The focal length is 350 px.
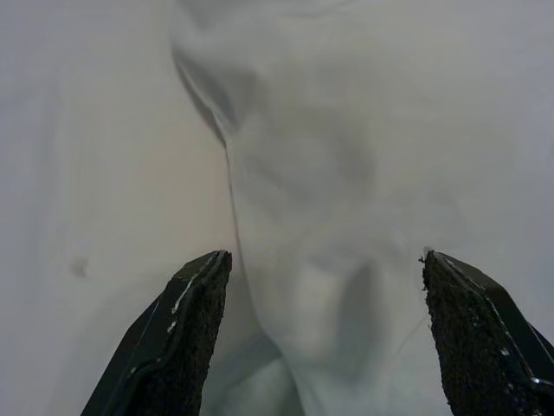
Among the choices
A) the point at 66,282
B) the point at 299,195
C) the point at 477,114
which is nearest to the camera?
the point at 477,114

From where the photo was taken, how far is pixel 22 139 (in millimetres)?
282

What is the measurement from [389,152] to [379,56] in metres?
0.044

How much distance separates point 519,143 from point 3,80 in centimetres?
37.7

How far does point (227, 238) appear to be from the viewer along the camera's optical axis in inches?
10.00

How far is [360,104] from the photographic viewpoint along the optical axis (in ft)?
0.527

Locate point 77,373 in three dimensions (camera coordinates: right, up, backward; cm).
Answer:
(-13.7, -11.0, -23.5)

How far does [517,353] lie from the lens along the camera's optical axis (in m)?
0.069

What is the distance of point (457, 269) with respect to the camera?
94 millimetres

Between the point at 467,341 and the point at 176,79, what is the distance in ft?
0.900

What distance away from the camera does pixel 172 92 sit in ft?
0.924

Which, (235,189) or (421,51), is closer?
(421,51)

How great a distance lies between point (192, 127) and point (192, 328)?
21.8 centimetres

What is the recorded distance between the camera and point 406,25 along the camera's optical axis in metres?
0.154

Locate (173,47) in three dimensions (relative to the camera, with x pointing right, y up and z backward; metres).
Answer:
(-0.089, 0.134, -0.291)

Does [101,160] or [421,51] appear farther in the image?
[101,160]

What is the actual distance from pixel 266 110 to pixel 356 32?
66 millimetres

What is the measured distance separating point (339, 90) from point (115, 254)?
19.2 centimetres

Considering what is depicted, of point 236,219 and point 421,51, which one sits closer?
point 421,51

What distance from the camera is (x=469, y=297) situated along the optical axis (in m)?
0.084

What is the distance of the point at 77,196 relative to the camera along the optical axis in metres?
0.266

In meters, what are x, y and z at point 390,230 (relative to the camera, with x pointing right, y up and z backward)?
(0.048, -0.010, -0.155)

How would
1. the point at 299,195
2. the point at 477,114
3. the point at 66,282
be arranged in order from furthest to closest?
the point at 66,282
the point at 299,195
the point at 477,114
